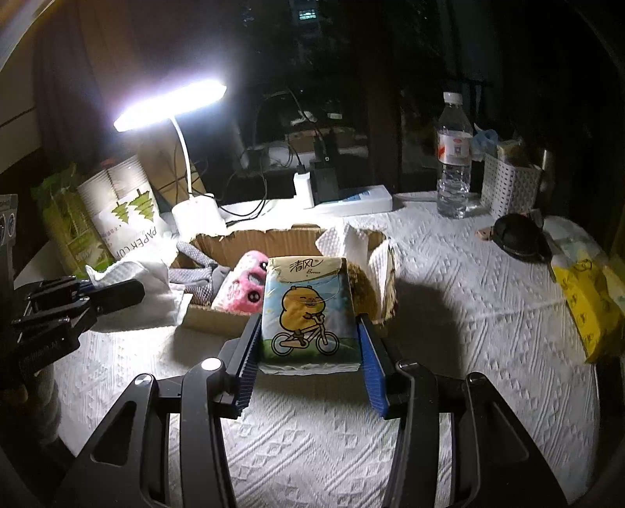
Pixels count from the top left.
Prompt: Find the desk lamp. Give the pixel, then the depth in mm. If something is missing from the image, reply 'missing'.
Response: (171,102), 224 mm

